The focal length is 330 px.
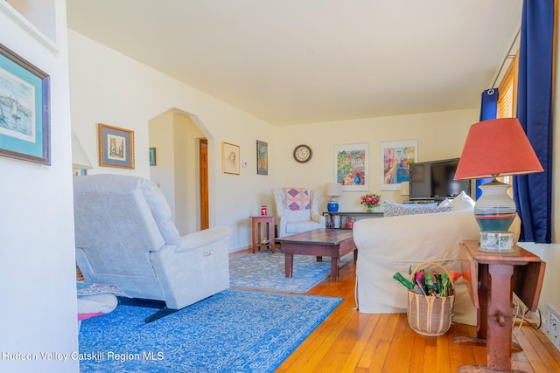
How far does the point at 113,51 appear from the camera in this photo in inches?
131

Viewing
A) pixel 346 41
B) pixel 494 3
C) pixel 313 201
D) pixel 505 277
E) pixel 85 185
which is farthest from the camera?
pixel 313 201

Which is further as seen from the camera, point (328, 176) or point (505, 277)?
point (328, 176)

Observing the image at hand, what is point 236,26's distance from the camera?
9.27 ft

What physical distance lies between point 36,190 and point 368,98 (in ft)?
15.3

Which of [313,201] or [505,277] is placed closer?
[505,277]

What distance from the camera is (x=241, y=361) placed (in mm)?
1691

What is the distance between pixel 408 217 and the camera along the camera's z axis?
94.0 inches

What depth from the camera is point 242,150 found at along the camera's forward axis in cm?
571

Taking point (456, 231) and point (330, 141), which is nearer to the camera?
point (456, 231)

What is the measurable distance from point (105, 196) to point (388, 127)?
17.5 feet

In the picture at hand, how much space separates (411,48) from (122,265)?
3.25m

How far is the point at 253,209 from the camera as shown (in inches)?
237

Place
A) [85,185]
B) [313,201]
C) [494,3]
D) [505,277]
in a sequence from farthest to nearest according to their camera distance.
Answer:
1. [313,201]
2. [494,3]
3. [85,185]
4. [505,277]

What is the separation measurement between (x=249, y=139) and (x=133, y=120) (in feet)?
8.64

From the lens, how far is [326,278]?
11.6 ft

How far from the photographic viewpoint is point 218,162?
5000mm

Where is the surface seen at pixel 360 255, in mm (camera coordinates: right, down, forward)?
(610, 527, 2508)

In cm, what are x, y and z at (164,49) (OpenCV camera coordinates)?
(-116, -137, 328)

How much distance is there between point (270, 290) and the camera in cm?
306

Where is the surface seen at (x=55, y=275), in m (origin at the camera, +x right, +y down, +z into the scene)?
(-0.79, 0.31, 1.15)

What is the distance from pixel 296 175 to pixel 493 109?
3.77 meters

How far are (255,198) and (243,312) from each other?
373cm
